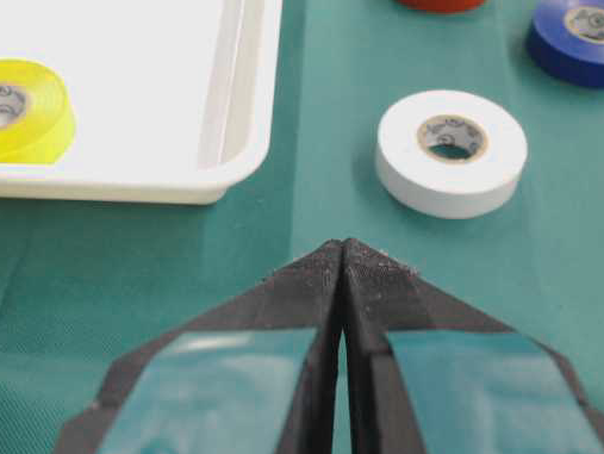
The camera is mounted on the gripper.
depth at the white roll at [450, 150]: 0.37m
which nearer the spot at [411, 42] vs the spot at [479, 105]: the spot at [479, 105]
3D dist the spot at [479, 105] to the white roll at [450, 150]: 0.03m
